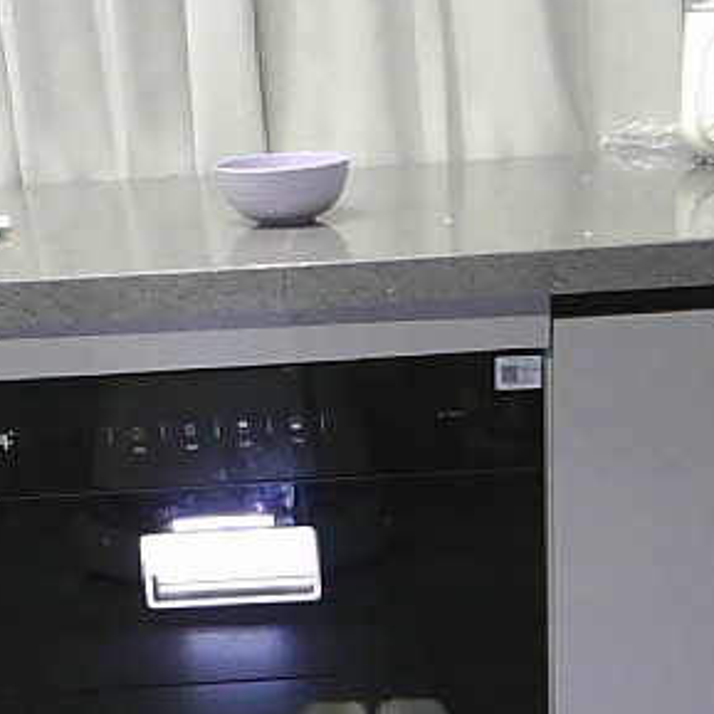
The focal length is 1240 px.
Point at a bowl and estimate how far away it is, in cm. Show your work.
Location: (280, 186)
Edges: (221, 187), (342, 187)
Span in pixels = 342 - 221 = 121 px
Actual span ~ 11.4 cm
Depth = focal length * actual span / span in pixels = 1240 * 11.4 / 121 = 116.8 cm
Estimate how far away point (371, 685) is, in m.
1.201
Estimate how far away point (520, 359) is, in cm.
107.5
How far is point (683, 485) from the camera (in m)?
1.116
